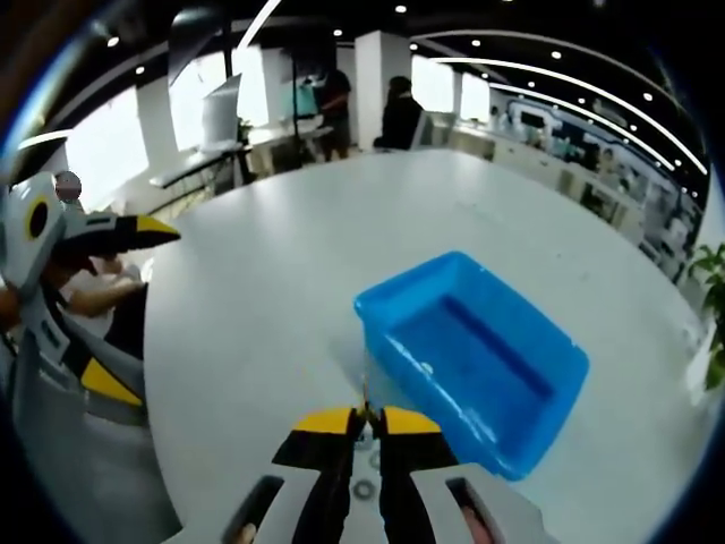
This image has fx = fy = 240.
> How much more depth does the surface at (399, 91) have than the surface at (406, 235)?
33.6in.
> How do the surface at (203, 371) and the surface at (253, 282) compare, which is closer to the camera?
The surface at (203, 371).
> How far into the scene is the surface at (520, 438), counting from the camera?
5.3in.
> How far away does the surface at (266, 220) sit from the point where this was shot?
15.8in.
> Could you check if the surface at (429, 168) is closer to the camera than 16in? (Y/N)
N.
